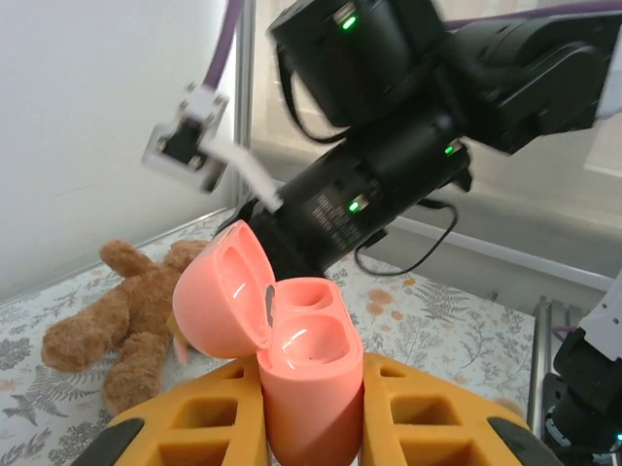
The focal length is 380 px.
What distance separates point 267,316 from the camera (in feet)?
0.27

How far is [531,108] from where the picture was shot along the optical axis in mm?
181

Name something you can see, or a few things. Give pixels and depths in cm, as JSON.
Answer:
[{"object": "case", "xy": [292, 330], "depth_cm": 7.9}]

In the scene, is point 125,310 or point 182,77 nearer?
point 125,310

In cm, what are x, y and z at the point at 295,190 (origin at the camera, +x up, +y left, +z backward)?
(2.4, 0.6, -21.4)

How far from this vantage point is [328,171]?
0.691 feet

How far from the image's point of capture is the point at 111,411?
1.324 ft

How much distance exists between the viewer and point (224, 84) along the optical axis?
888mm

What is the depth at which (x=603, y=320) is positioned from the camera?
383 millimetres

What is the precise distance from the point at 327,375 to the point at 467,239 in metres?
0.82

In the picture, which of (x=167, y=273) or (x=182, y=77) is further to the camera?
(x=182, y=77)

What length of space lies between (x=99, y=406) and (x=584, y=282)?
831 mm

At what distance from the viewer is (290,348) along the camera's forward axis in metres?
0.08

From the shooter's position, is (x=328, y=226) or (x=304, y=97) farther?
(x=304, y=97)

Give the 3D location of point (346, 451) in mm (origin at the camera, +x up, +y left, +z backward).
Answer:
(-43, -8, -74)

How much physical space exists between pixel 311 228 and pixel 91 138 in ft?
2.08

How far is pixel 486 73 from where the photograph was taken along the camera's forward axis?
0.19 meters

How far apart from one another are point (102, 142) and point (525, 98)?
2.343 ft
